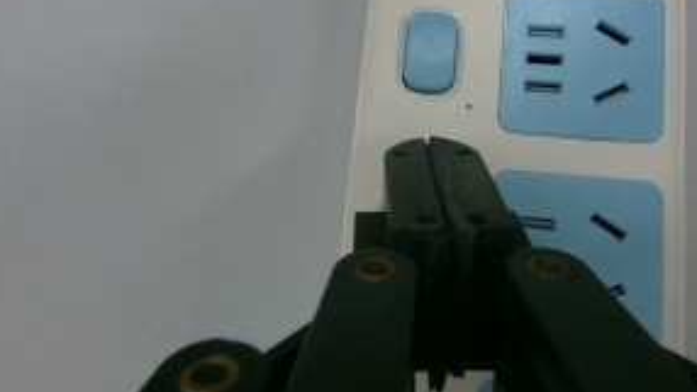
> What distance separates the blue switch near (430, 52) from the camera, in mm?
121 millimetres from the camera.
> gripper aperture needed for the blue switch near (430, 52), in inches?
About 0.5 inches across.
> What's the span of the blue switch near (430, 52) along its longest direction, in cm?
I'd put the blue switch near (430, 52) at 1.9 centimetres.
